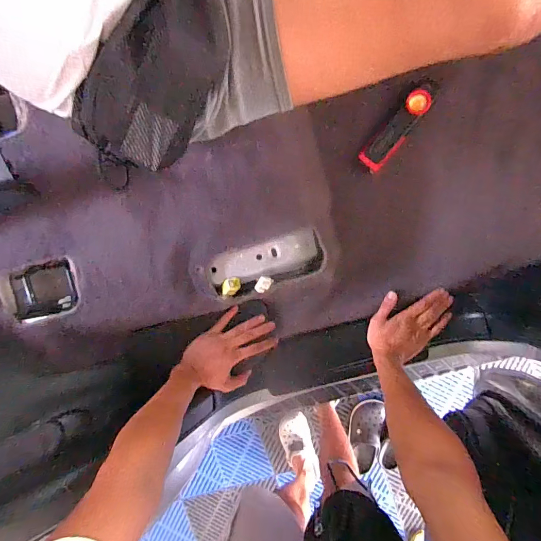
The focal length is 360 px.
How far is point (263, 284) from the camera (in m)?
0.564
